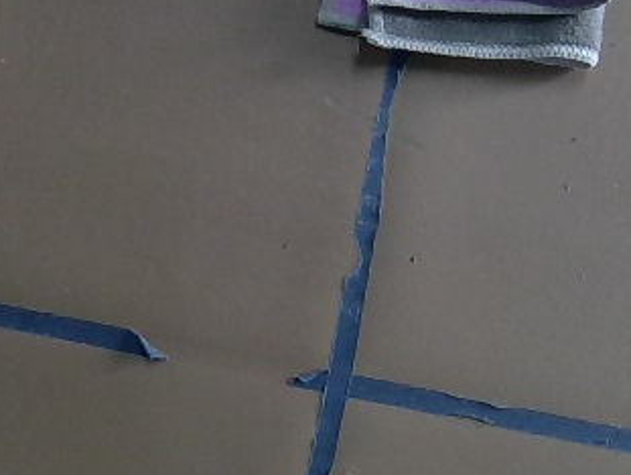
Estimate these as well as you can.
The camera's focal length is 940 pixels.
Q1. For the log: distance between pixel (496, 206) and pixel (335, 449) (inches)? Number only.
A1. 4.9

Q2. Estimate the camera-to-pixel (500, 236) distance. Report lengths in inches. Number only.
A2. 16.1

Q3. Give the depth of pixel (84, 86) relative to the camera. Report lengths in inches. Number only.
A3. 15.8

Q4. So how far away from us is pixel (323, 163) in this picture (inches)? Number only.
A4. 16.0

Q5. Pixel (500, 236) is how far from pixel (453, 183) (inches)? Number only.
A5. 1.2

